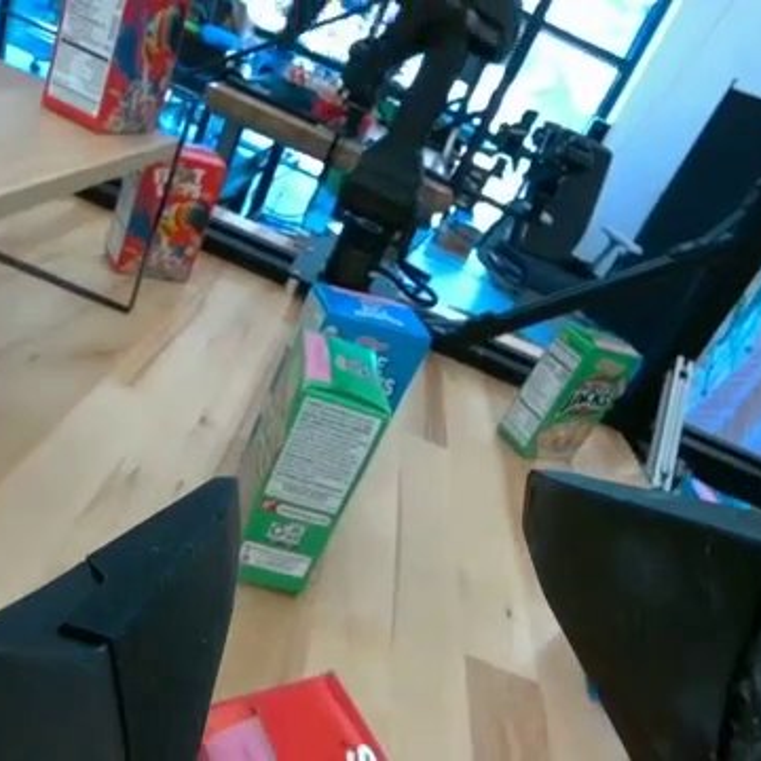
Checking alignment with the red box at (294, 721): does the arm go left or right? Format: JSON
Answer: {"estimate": "left"}
What's the approach-axis offset to the green cereal box at (326, 404) from the fingertips? Answer in m. Format: JSON
Answer: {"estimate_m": 0.189}
What's the distance from my viewpoint to the red box at (294, 721)? Answer in m. Format: JSON
Answer: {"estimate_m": 0.151}
How far must the jaws travel forward to reach the level of the blue box at (364, 318)? Answer in m. Format: JSON
Answer: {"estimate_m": 0.303}
Q: lateral offset of the green cereal box at (326, 404) from the end effector's fingertips. Answer in m. Format: JSON Use signs: + is right.
Answer: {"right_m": -0.007}
Is the gripper pointing at the blue box at (364, 318) tightly enough, meaning within 0.033 meters? Format: JSON
Answer: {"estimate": false}
